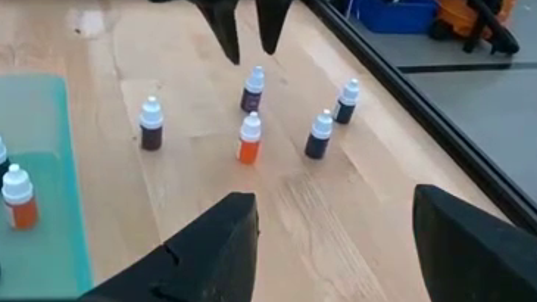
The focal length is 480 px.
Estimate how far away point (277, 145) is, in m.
0.448
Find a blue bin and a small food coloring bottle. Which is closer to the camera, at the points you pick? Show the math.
Blue bin: pixel (395, 18), depth ≈ 275.9 cm
Small food coloring bottle: pixel (250, 133), depth ≈ 40.1 cm
Compare the depths: 40.1 < 275.9
Closer: small food coloring bottle
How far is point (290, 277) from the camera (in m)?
0.331
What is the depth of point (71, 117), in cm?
42.3
